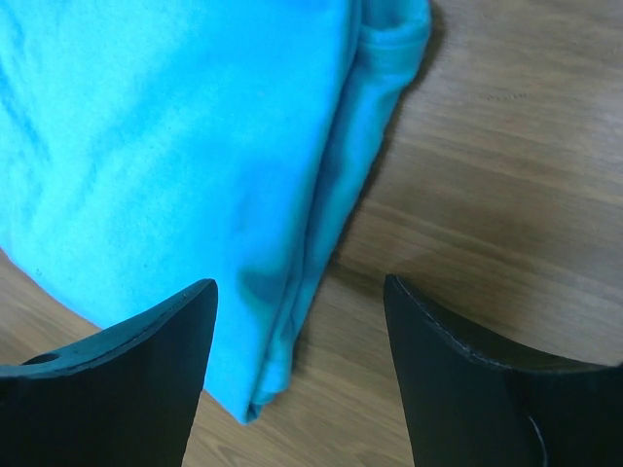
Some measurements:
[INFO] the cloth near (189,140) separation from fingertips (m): 0.071
